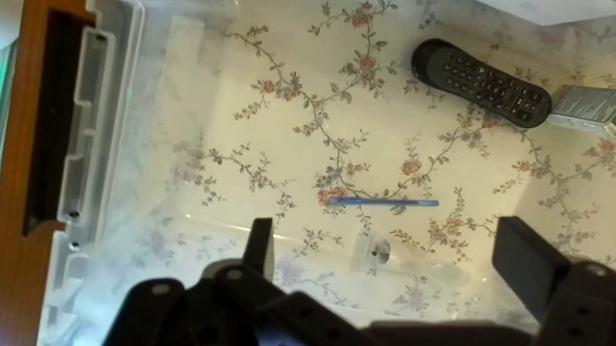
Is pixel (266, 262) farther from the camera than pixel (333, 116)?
No
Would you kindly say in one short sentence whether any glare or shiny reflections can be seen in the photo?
Yes, there are shiny reflections on the surface near the bottom of the photo.
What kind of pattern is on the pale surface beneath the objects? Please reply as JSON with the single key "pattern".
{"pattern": "floral"}
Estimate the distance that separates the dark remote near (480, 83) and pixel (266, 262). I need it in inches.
Estimated: 17.0 inches.
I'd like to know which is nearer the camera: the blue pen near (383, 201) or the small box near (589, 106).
It's the small box.
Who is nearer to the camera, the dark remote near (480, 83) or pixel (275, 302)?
Pixel (275, 302), by the look of it.
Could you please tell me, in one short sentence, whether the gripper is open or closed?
The gripper is open.
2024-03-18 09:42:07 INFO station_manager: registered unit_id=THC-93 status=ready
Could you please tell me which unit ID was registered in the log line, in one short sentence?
The registered unit ID is THC-93.
